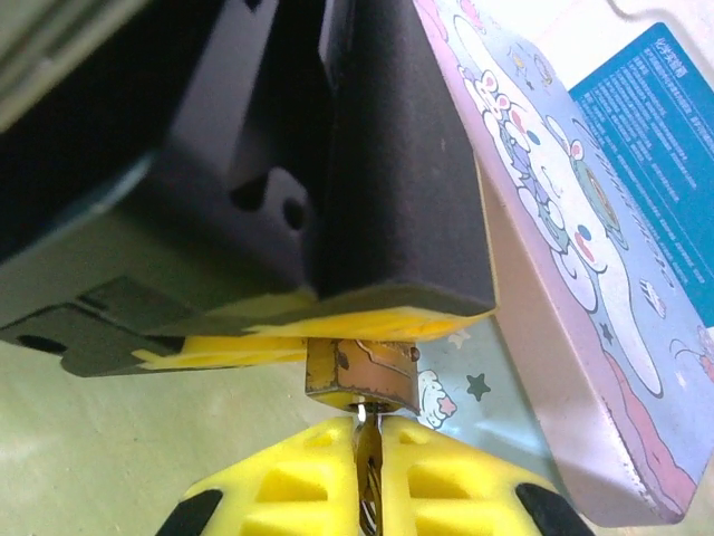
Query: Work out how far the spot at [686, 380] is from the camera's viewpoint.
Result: roughly 134mm
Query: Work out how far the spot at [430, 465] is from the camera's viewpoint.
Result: roughly 71mm
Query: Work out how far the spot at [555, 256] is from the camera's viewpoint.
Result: roughly 113mm
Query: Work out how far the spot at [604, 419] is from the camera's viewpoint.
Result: roughly 95mm
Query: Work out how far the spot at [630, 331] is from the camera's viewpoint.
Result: roughly 124mm
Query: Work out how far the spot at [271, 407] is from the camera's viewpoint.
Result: roughly 127mm
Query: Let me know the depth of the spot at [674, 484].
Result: roughly 98mm
